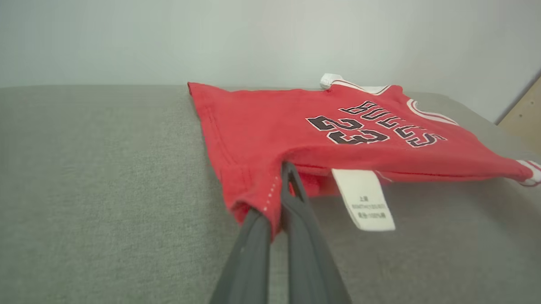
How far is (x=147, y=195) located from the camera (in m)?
0.188

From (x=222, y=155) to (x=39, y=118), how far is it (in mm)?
226

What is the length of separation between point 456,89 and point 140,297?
1127 mm

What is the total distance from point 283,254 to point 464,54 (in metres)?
0.963

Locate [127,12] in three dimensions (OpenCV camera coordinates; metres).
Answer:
(-0.264, -0.259, 0.406)

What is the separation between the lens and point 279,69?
1.856ft

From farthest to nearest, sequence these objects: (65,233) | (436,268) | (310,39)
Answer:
(310,39), (436,268), (65,233)

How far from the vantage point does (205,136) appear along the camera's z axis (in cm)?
25.1

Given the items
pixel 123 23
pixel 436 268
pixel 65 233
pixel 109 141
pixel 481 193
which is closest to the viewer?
pixel 65 233

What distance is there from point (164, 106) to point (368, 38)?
556mm

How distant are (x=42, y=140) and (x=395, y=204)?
0.379m

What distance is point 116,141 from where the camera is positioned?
0.232 metres

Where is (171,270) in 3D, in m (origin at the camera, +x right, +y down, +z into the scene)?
(-0.071, 0.085, 0.150)

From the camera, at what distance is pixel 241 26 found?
18.95 inches

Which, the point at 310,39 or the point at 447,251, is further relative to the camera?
the point at 310,39

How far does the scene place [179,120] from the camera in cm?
27.7

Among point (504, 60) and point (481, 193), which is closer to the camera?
point (481, 193)

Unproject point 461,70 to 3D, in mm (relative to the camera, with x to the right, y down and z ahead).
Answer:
(702, -303, 773)

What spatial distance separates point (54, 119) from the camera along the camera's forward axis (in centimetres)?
24.9

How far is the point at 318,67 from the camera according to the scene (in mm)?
597

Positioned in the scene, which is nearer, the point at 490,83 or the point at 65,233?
the point at 65,233

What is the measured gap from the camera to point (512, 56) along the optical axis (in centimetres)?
82.1

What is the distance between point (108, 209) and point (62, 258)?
0.043 m
